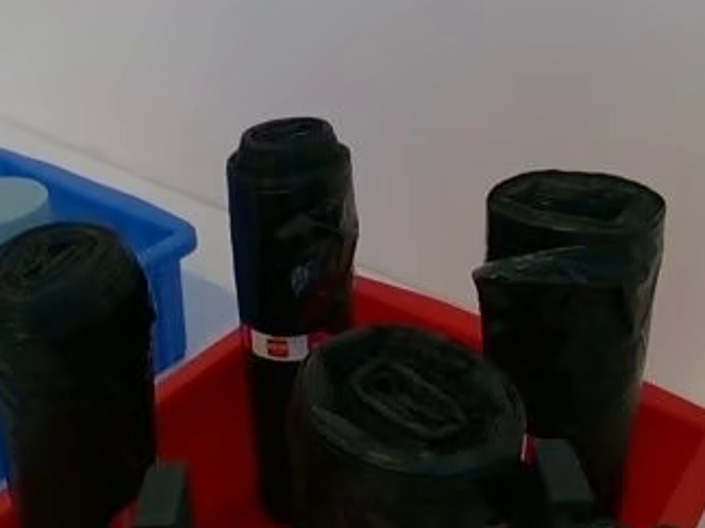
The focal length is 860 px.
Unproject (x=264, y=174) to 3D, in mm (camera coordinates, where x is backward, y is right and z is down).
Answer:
(-267, -28, -28)

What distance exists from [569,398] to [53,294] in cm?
13.9

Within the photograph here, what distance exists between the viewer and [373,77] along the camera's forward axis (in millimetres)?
442

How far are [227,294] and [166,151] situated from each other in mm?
141

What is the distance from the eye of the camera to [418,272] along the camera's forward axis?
486mm

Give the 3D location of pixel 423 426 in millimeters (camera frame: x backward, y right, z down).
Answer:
(-160, 13, 30)

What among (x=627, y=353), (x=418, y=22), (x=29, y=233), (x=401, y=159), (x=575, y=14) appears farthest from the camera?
(x=401, y=159)

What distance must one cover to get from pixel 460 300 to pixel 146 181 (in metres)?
0.257

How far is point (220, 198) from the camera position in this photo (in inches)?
22.30

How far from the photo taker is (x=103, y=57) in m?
0.578

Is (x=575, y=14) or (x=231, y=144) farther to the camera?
(x=231, y=144)

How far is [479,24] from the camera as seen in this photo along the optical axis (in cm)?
39.0

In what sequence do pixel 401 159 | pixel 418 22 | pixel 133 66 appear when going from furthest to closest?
1. pixel 133 66
2. pixel 401 159
3. pixel 418 22

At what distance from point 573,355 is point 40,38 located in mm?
519

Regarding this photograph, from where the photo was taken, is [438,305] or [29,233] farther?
[438,305]

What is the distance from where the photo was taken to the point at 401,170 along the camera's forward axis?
18.08 inches

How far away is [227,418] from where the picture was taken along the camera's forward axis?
33.3cm

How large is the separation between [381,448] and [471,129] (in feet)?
0.944

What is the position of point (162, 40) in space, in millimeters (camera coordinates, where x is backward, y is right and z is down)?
(-532, -121, -142)

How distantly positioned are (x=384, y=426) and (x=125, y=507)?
9.8 centimetres

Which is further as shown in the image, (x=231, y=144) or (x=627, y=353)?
(x=231, y=144)

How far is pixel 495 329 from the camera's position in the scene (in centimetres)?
23.4

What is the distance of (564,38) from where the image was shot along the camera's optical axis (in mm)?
367
